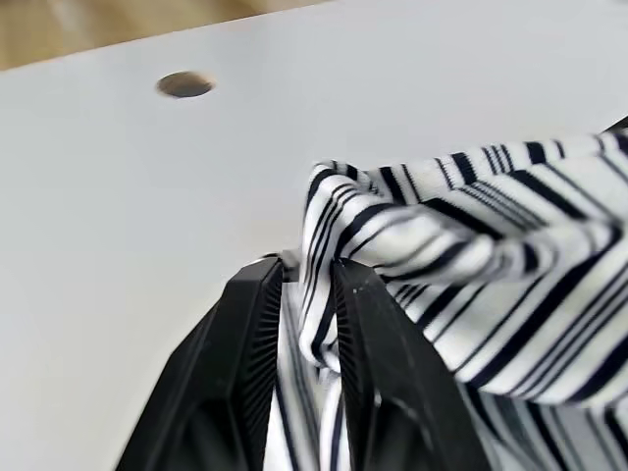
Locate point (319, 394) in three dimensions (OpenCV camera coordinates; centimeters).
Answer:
(0.1, 5.4, 11.3)

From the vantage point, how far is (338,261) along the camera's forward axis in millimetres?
89

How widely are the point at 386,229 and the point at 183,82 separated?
28.8cm

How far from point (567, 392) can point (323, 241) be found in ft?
0.36

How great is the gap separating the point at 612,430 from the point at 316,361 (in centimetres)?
11.5

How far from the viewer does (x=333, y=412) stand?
4.30 inches

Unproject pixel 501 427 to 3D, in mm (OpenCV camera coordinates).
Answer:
(67, 64, 108)

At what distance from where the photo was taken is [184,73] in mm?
299

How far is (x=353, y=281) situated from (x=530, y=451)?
99mm

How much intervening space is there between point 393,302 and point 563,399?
0.325ft

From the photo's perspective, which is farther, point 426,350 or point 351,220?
point 351,220

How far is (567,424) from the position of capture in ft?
0.36

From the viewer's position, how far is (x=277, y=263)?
0.298ft

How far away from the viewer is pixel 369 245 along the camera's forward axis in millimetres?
97

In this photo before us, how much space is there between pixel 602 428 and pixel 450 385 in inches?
4.18

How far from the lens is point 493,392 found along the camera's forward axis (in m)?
0.11

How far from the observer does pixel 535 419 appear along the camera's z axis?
4.32 inches

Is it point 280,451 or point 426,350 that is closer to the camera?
point 426,350

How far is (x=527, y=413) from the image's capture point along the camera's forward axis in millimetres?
110

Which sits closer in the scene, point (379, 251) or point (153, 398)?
point (153, 398)

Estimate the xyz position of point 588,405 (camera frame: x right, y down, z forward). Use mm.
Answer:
(104, 59, 113)
